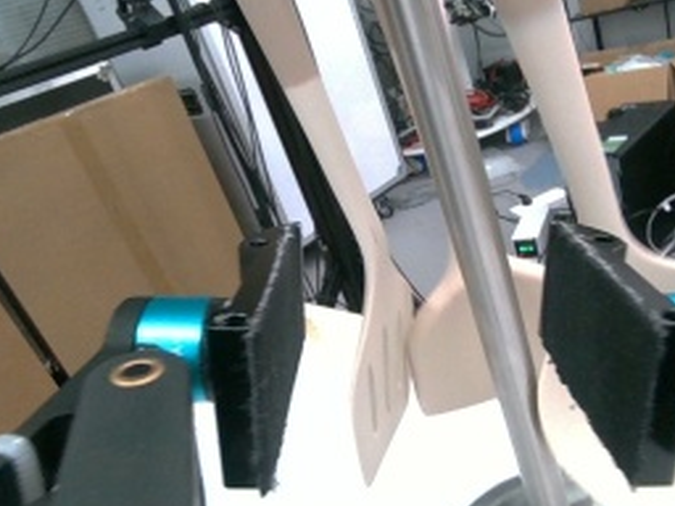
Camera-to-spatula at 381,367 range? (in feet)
0.9
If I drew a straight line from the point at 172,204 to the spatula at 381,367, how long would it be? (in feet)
5.9
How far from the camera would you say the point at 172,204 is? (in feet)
6.5
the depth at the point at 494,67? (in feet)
10.2
